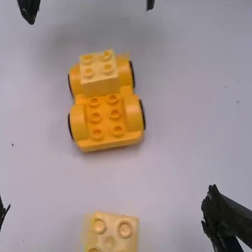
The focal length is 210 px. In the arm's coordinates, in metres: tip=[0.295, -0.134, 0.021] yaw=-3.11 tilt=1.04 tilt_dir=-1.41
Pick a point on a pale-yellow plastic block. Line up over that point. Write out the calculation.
Pale-yellow plastic block: pixel (112, 231)
Where the gripper would land: (115, 216)
Offset right in the picture ≈ -0.002 m
Offset up in the picture ≈ -0.009 m
Picture right, in the arm's axes = (cos(yaw), sin(yaw)) = (cos(-3.11), sin(-3.11)) = (-1.000, -0.032)
Picture up, in the arm's axes = (-sin(yaw), cos(yaw)) = (0.032, -1.000)
Move = offset right × picture right + offset up × picture up = -0.002 × (-1.000, -0.032) + (-0.009) × (0.032, -1.000) = (0.002, 0.009) m
Goal = tip + move = (0.295, -0.134) + (0.002, 0.009) = (0.297, -0.125) m
Distance to move = √(0.002² + 0.009²) = 0.009 m
Lined up already (within 0.02 m)? 0.009 < 0.02, so yes
